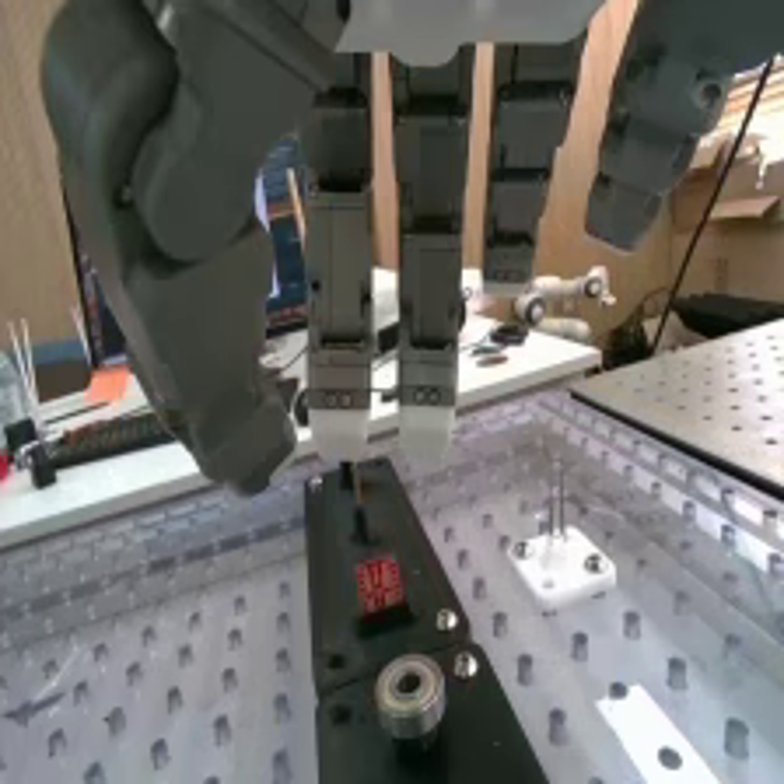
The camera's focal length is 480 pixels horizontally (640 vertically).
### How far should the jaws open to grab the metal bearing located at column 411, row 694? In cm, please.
2.3

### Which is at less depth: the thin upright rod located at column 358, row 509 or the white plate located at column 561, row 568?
white plate

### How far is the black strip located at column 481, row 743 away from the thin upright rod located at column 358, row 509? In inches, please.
5.8

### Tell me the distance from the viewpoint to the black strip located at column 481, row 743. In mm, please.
157

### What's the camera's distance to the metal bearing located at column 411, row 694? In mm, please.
158

